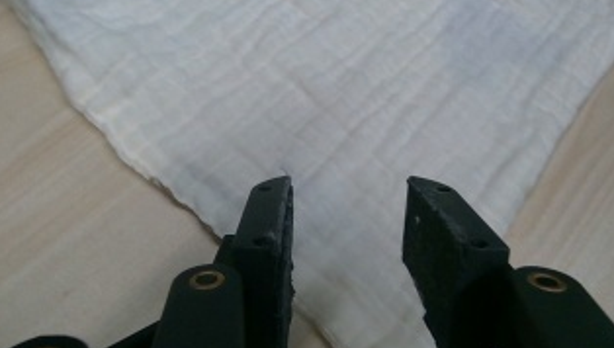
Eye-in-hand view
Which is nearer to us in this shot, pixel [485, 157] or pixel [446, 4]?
pixel [485, 157]

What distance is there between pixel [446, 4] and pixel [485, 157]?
8.9 cm

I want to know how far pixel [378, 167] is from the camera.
16.9 cm

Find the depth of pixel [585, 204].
17.1 cm

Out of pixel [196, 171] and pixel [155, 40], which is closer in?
pixel [196, 171]

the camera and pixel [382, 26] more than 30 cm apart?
no

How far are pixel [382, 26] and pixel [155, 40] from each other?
10.4 cm

